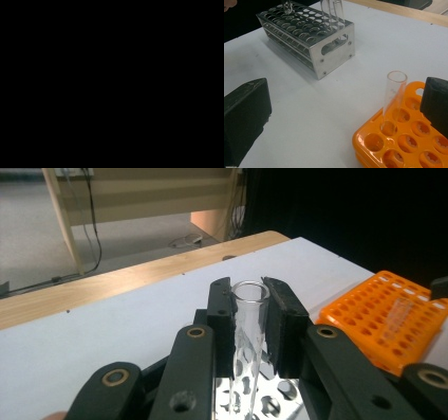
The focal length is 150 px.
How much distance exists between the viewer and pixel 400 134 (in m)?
0.154

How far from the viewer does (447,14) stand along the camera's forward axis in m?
1.739

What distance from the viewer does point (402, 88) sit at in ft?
0.395

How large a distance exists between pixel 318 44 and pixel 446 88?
209 millimetres

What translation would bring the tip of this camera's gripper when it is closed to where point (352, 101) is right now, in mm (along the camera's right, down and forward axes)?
(19, 23, 137)

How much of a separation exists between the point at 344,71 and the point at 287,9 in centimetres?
21.9

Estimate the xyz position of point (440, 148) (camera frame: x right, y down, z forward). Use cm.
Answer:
(9.7, 6.0, 14.3)

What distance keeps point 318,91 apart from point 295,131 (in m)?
0.081

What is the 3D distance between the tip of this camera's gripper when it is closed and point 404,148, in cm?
8.8

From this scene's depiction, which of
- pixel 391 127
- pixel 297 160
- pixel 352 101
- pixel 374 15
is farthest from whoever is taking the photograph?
pixel 374 15

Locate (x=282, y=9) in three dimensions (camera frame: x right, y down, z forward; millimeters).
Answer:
(-135, -187, 379)

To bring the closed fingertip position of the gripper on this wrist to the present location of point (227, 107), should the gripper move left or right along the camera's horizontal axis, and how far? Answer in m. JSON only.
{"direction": "left", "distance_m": 0.049}

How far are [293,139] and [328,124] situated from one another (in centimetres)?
5.4

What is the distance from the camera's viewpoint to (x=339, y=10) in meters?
0.266

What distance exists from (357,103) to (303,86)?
0.355 feet

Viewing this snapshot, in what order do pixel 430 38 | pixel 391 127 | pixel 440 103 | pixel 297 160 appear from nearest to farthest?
pixel 440 103, pixel 391 127, pixel 297 160, pixel 430 38

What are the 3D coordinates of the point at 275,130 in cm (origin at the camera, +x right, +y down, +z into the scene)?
(-9.3, 7.2, 23.2)

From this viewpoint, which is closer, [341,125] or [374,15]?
[341,125]

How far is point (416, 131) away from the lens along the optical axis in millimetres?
156

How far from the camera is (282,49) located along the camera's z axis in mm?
385

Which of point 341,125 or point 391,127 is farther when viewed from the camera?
point 341,125

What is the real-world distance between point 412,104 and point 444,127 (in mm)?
117

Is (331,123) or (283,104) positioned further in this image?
(283,104)

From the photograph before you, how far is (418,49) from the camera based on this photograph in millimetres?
316

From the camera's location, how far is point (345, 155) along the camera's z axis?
194mm

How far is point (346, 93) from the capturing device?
263 millimetres

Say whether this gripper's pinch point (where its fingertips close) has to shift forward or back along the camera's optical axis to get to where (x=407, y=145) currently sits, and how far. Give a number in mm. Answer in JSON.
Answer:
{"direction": "forward", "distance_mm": 36}
